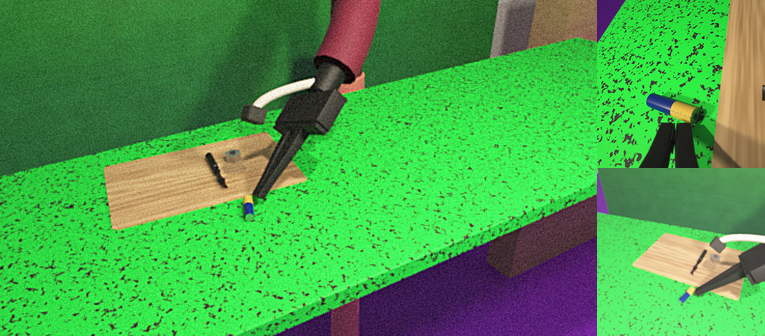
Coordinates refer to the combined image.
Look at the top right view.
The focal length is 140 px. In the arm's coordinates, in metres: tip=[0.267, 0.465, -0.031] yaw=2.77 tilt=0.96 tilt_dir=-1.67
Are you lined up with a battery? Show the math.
Battery: at (673, 108)
Where the gripper would land if lowered vertically: (682, 133)
Gap right in the picture ~ -0.002 m
Gap up in the picture ~ 0.017 m
Picture right, in the arm's axes = (cos(yaw), sin(yaw)) = (cos(2.77), sin(2.77)) = (-0.932, 0.363)
Picture up, in the arm's axes = (-sin(yaw), cos(yaw)) = (-0.363, -0.932)
Move = gap right * picture right + gap up * picture up = -0.002 * (-0.932, 0.363) + 0.017 * (-0.363, -0.932) = (-0.004, -0.017) m
Goal = tip + move = (0.267, 0.465) + (-0.004, -0.017) = (0.263, 0.448) m
Distance to move = sqrt((-0.004)**2 + (-0.017)**2) = 0.017 m
Lined up (within 0.02 m)? 0.017 < 0.02, so yes
